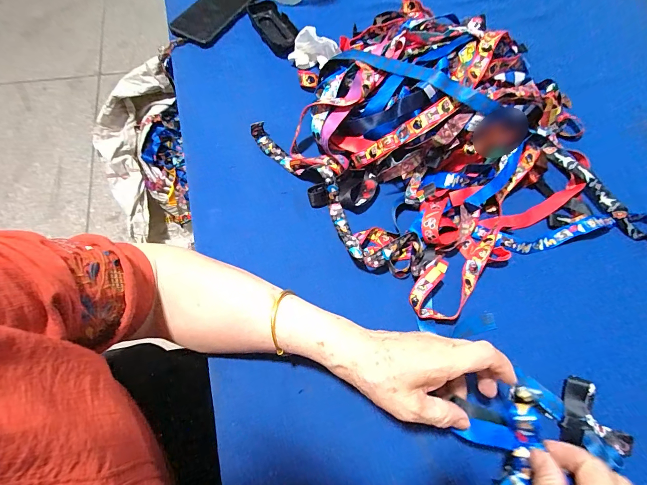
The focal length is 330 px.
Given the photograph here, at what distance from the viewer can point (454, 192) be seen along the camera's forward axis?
17.21 inches

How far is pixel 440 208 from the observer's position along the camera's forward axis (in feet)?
1.387

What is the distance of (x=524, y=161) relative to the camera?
0.457 m

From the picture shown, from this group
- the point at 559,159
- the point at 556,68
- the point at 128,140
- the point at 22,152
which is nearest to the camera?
the point at 559,159

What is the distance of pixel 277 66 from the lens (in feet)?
1.807

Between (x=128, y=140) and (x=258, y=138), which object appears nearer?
(x=258, y=138)

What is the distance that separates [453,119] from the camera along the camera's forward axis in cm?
41.2

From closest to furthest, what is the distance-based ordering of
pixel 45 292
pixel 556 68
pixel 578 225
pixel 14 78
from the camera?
pixel 45 292, pixel 578 225, pixel 556 68, pixel 14 78

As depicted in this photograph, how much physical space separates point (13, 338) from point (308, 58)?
535 millimetres

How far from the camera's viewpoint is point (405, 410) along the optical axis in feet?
0.941

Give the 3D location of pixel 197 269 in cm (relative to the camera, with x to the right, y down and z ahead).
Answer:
(-13.0, 2.7, 34.5)

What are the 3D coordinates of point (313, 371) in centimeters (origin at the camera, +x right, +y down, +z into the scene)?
(-1.1, 14.2, 36.6)

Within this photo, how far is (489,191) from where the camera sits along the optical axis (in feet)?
1.432

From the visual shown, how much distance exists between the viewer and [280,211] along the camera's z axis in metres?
0.451

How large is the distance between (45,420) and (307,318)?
0.654 feet

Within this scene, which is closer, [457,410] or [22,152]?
[457,410]

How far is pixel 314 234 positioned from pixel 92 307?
24.8cm

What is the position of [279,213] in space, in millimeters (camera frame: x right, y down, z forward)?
(-60, -40, 450)

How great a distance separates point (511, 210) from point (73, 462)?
54.2cm

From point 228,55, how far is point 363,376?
536 mm

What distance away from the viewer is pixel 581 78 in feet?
1.988

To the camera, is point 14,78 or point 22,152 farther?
point 14,78

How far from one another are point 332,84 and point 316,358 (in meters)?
0.353
